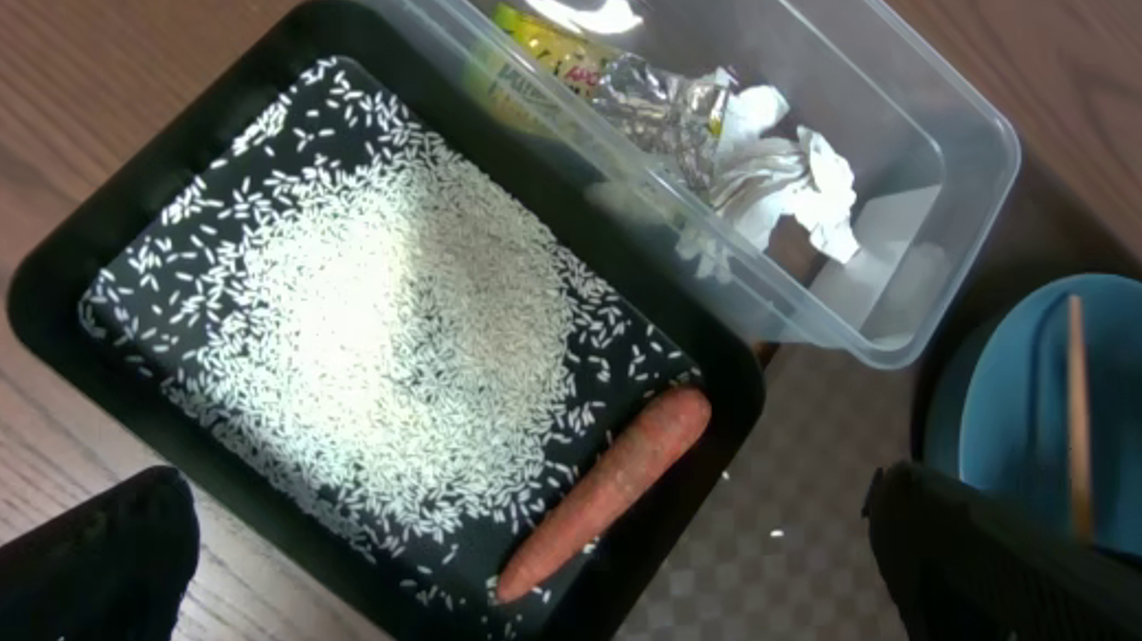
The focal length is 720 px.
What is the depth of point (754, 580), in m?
0.347
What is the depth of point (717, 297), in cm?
33.7
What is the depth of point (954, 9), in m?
0.441
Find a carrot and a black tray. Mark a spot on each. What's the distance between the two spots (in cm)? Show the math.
Carrot: pixel (657, 437), depth ≈ 32.1 cm
Black tray: pixel (330, 27), depth ≈ 32.0 cm
Difference across the image ≈ 23.6 cm
Depth difference = 32.1 - 32.0 = 0.1 cm
Total distance = sqrt(difference across the image^2 + depth difference^2) = sqrt(23.6^2 + 0.1^2) = 23.6 cm
